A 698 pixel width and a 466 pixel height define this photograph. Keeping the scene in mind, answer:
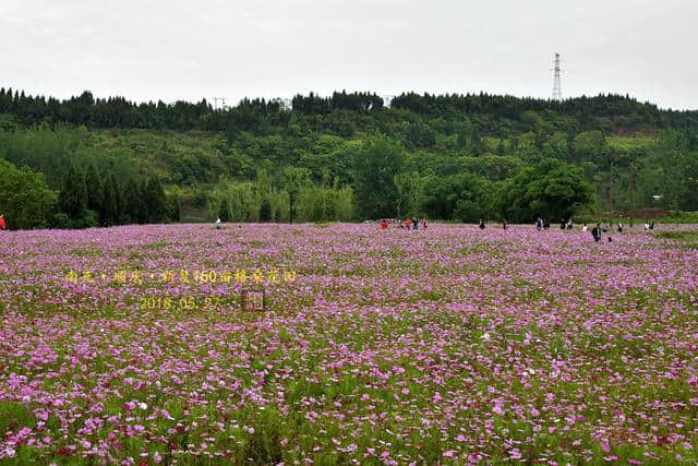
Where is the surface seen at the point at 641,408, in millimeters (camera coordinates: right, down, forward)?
(4117, 2468, 8742)

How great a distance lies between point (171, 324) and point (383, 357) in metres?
4.94

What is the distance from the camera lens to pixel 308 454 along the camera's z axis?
692 cm

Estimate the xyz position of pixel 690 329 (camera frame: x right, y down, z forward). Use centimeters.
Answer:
(740, 208, 1345)

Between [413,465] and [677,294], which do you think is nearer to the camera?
[413,465]

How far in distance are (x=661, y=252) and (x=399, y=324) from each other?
20.5 metres

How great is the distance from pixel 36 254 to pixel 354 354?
21228mm

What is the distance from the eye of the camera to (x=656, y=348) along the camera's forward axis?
11883 millimetres

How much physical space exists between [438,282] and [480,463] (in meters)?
13.6

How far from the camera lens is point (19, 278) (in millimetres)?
19609

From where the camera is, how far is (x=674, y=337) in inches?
499

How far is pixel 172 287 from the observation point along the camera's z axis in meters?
18.3

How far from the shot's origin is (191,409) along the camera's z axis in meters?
7.89

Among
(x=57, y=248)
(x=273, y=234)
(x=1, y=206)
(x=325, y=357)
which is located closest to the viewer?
(x=325, y=357)

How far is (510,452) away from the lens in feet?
22.6

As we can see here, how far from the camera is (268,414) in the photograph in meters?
7.92

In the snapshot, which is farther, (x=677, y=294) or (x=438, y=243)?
(x=438, y=243)

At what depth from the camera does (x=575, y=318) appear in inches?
565

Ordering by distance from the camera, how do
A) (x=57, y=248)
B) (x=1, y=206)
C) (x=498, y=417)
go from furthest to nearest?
1. (x=1, y=206)
2. (x=57, y=248)
3. (x=498, y=417)

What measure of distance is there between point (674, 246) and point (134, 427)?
33.1 m

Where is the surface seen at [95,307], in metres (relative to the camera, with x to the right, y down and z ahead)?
(-6.38, 1.87, 15.64)

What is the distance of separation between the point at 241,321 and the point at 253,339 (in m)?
2.33

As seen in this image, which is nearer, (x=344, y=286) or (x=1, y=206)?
(x=344, y=286)
